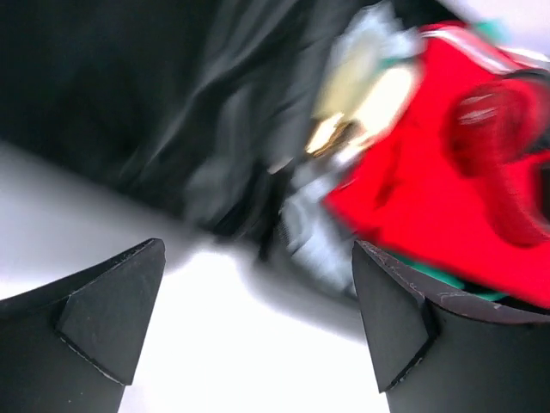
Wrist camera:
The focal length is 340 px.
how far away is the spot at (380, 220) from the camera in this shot 0.291 m.
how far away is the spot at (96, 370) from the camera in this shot 0.093 m.
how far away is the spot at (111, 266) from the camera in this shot 0.109 m.
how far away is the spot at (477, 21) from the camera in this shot 0.439 m.
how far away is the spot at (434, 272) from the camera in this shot 0.326 m.
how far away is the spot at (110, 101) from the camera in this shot 0.309 m.
